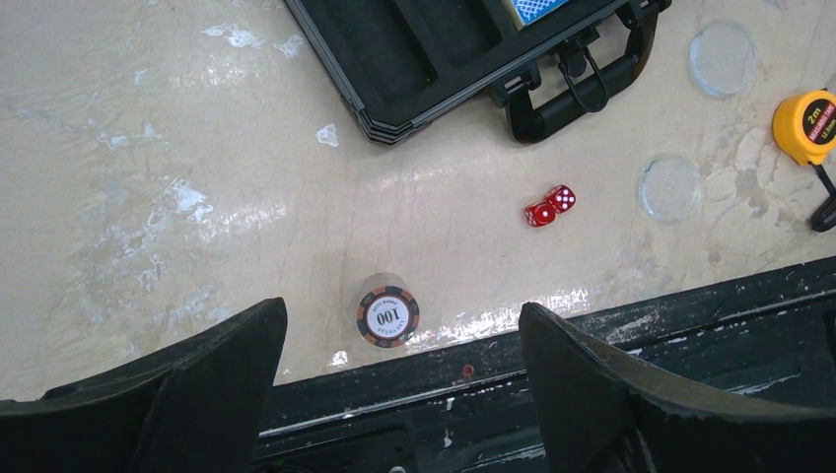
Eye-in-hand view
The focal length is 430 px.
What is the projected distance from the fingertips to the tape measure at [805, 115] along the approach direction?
24.7cm
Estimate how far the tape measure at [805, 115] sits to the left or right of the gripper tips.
34.3cm to the right
